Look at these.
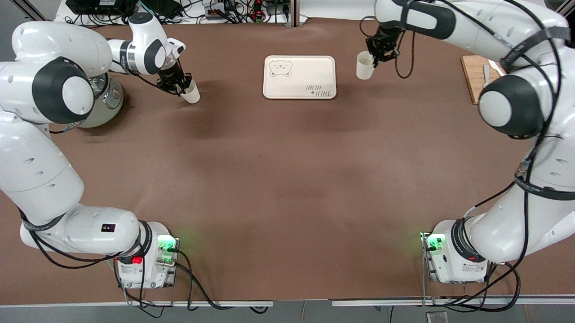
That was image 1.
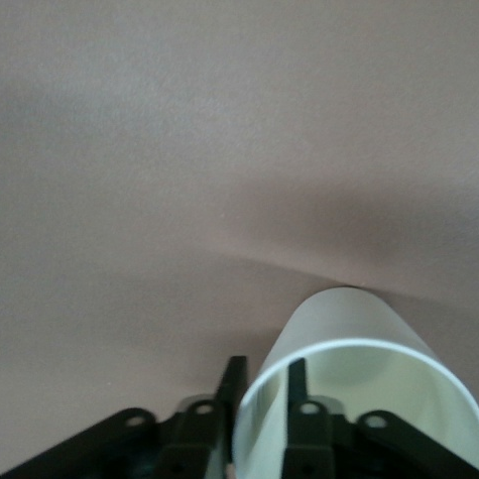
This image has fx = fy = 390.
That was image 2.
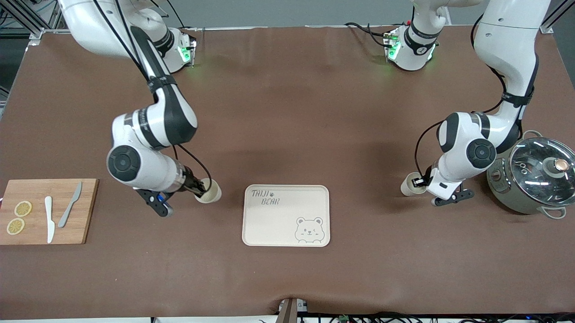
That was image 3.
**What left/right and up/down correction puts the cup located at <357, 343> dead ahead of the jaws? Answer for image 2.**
3 cm right; 4 cm up

